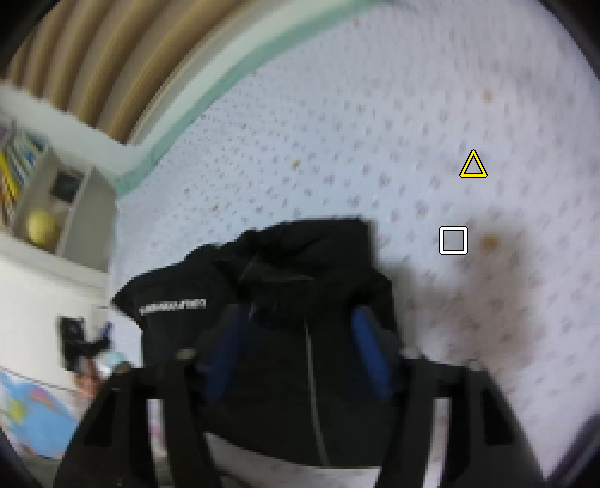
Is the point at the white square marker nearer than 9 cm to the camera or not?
No.
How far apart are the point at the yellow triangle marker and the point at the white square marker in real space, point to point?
About 10.4 cm.
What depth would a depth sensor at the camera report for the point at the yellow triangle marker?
About 20.5 cm.
